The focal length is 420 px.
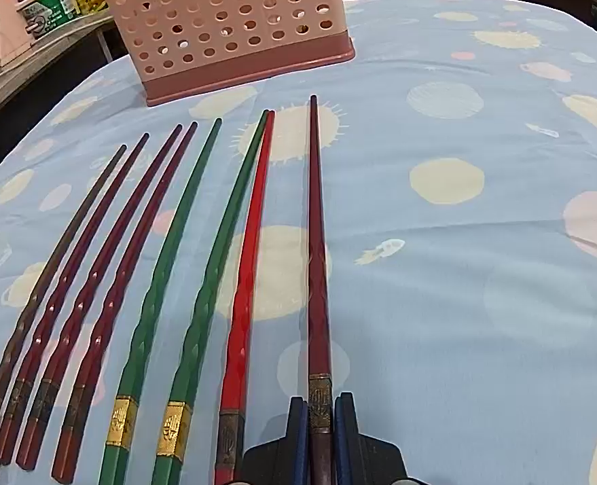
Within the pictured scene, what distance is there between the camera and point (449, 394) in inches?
4.60

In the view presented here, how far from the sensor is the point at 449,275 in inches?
5.85

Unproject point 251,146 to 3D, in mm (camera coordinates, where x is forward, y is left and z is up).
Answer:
(242, 27, 57)

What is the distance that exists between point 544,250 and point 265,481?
0.439 feet

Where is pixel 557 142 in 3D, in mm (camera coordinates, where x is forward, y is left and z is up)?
(193, -137, 59)

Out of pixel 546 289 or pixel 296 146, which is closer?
pixel 546 289

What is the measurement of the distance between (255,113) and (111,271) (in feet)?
0.467

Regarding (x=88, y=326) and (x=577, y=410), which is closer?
(x=577, y=410)

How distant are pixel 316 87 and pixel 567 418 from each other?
25.3 centimetres

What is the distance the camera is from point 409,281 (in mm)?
151

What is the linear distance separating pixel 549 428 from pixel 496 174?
12.2 cm

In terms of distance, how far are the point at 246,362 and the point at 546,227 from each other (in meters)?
0.132

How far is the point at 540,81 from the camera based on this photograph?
0.248 m

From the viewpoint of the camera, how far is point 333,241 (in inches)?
6.85

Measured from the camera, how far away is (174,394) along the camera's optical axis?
133 millimetres

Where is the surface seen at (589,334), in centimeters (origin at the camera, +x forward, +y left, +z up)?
(11.7, -10.0, -2.8)

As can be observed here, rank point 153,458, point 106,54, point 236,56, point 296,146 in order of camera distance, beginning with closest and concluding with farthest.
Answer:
point 153,458 < point 296,146 < point 236,56 < point 106,54

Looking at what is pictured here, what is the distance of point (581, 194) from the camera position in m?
0.163

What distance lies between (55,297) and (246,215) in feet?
0.351

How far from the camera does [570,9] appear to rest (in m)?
0.639

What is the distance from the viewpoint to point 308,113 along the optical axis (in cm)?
25.8

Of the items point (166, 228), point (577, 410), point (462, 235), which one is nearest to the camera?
point (577, 410)
